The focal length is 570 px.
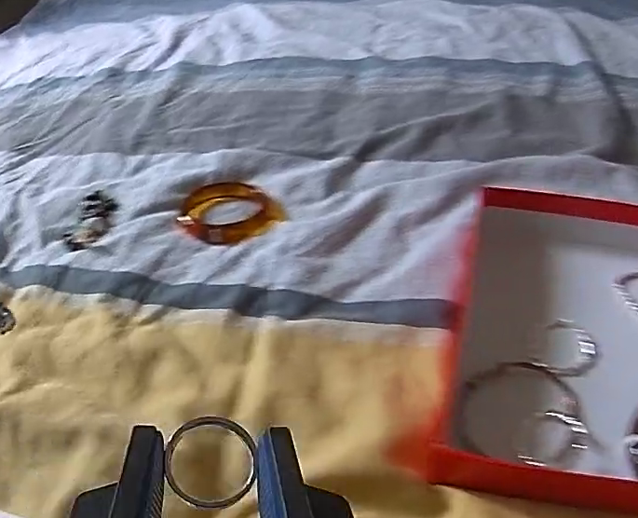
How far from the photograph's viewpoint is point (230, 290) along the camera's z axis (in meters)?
0.389

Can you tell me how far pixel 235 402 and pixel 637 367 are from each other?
245 mm

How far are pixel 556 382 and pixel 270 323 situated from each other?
18.1 centimetres

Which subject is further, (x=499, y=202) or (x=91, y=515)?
(x=499, y=202)

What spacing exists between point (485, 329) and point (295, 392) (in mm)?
124

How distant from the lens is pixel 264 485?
0.103 metres

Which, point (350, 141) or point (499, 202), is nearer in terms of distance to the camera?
point (499, 202)

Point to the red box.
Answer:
[468, 314]

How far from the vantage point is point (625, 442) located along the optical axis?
0.898 ft

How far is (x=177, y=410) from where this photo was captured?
12.22 inches

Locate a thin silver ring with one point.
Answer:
(212, 463)

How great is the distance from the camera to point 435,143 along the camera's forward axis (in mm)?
518

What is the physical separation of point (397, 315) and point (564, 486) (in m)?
0.154

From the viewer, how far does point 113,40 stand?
95.3cm

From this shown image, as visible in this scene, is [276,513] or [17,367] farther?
[17,367]

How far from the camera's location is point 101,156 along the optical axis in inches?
22.36

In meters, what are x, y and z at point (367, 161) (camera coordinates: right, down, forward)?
(0.044, -0.086, 0.508)

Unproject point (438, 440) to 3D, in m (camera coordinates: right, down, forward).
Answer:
(0.058, 0.083, 0.258)

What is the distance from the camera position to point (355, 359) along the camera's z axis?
33.5cm
